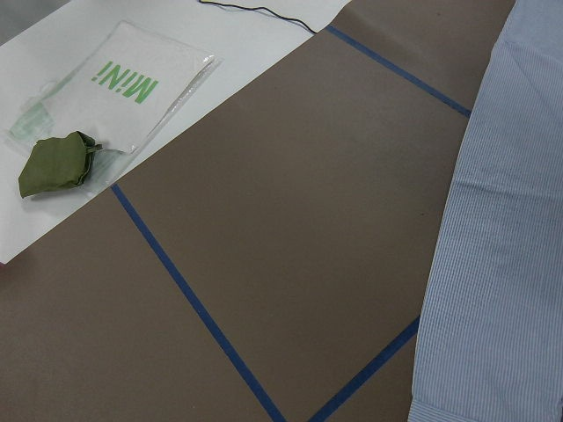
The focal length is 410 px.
The real width of the green pouch at pixel (59, 163) is roughly 0.130 m.
